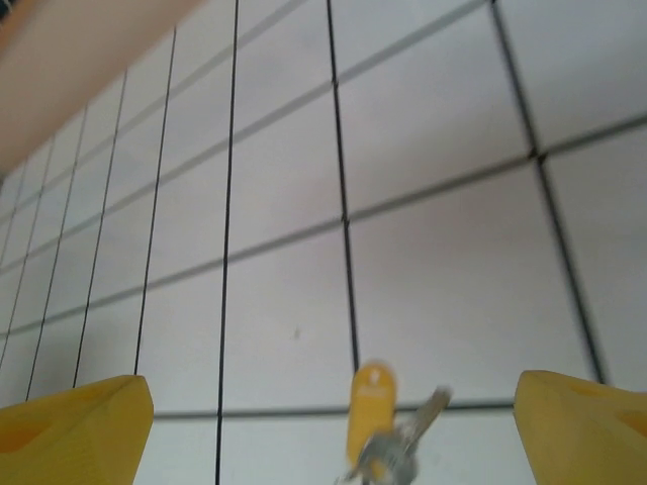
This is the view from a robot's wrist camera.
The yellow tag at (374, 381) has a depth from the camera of 7.4 inches.
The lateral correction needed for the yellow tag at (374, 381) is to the right.
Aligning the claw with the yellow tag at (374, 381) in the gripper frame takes 0.9 inches to the right and 2.7 inches down.
